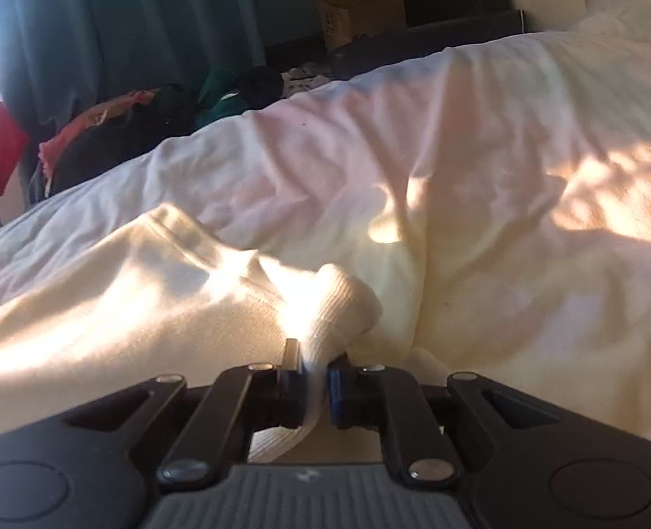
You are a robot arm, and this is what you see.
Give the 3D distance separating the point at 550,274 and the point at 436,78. roughly 30.9cm
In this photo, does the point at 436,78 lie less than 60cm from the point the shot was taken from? Yes.
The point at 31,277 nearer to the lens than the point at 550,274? No.
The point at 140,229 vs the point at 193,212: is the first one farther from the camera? No.
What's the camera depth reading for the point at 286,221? The depth is 28.4cm.
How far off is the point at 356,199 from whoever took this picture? 28.0cm from the camera.
